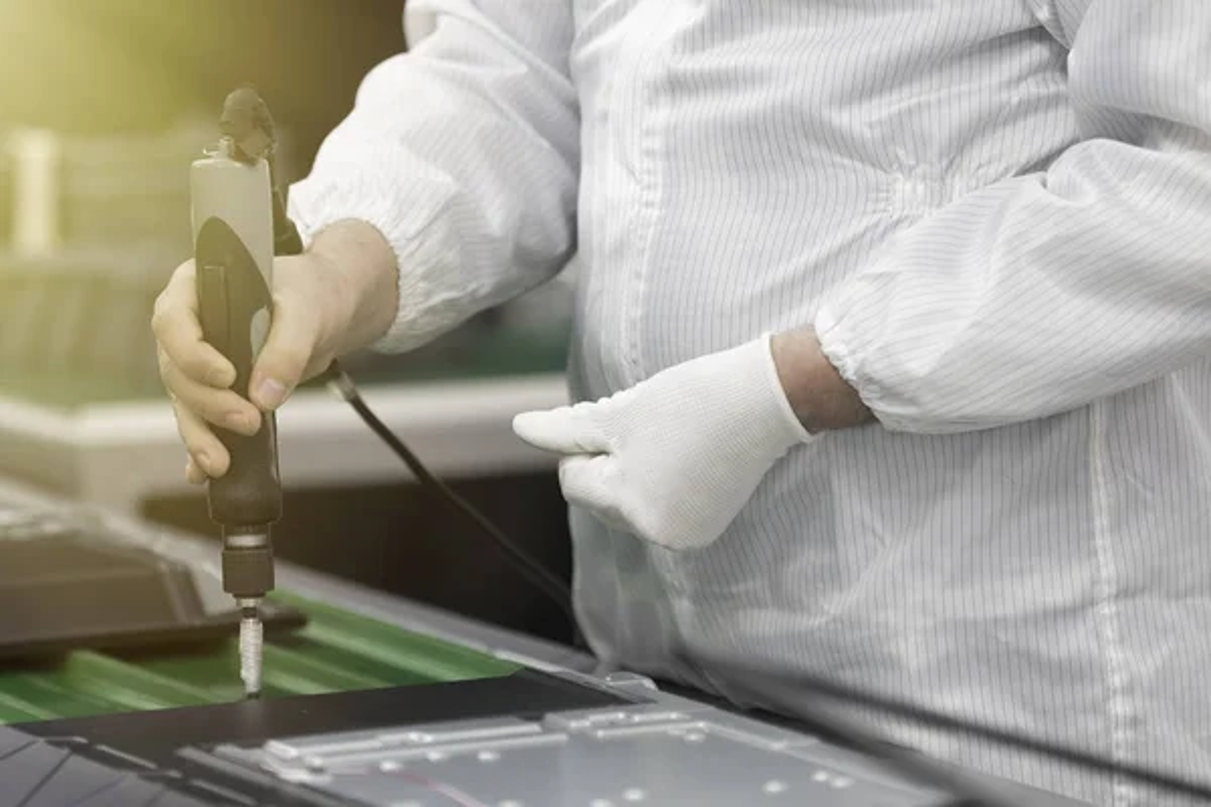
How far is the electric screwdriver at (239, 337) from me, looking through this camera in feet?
4.5

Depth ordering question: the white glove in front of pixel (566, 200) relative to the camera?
yes

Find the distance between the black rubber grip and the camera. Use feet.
4.5

